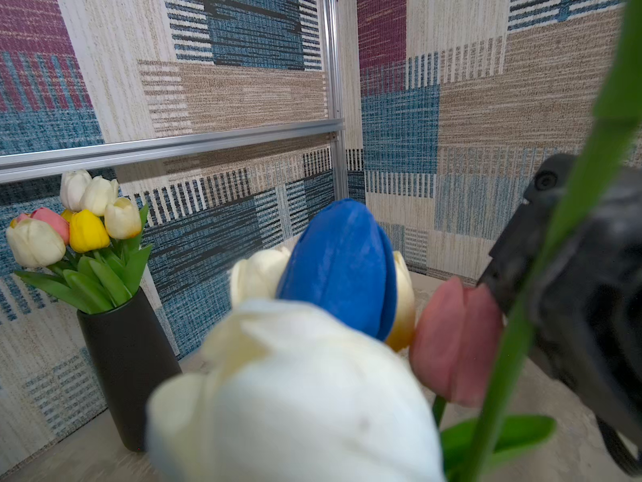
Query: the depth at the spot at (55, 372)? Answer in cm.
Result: 43.9 cm
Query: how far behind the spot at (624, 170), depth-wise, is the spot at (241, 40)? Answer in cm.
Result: 47.5 cm
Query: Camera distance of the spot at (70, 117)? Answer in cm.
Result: 39.1 cm
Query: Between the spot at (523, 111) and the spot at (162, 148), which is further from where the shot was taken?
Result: the spot at (523, 111)
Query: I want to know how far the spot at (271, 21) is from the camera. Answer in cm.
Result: 58.6 cm
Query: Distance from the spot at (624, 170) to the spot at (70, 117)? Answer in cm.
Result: 56.7 cm
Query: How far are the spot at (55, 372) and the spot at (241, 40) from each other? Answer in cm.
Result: 64.1 cm
